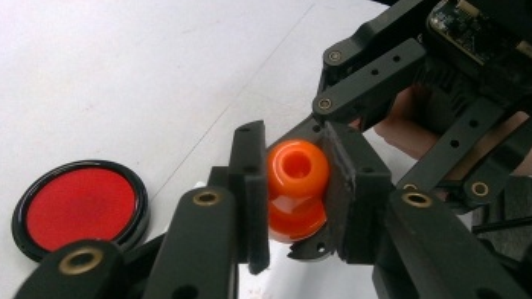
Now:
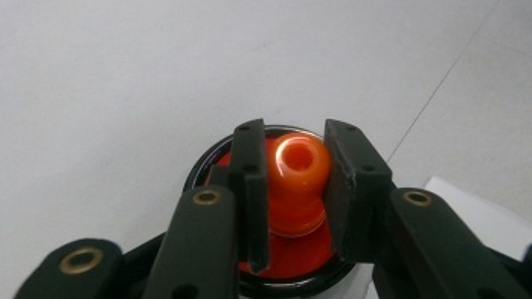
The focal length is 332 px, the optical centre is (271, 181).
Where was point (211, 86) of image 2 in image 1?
[45, 139]
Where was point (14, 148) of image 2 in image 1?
out of view
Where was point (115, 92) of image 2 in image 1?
out of view
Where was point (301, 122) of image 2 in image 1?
[112, 158]
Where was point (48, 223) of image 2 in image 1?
out of view
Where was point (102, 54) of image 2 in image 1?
out of view
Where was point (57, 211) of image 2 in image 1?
out of view
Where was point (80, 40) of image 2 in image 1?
out of view
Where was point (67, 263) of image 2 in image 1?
on the gripper
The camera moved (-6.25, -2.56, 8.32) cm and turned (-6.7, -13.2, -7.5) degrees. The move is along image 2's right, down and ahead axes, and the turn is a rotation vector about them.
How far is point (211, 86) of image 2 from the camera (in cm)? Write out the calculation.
Same point in image 1: (45, 139)
Lens distortion: small
Without the rotation = (45, 139) rotated by (6.7, 13.2, 7.5) degrees = (148, 84)
Parallax in x = 148 − 211 = -63 px
Pixels from centre = 148 − 271 = -123 px
Depth = (focal length × move right − pixels from centre × move ahead) / parallax = (332 × (-6.25) − (-123) × 8.32) / (-63) = (-2075 − (-1023.36)) / (-63) = -1051.64 / (-63) = 16.7 cm
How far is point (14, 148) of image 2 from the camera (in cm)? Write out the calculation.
Same point in image 1: out of view, so can't triangulate
Depth by eye ≈ 14.2 cm
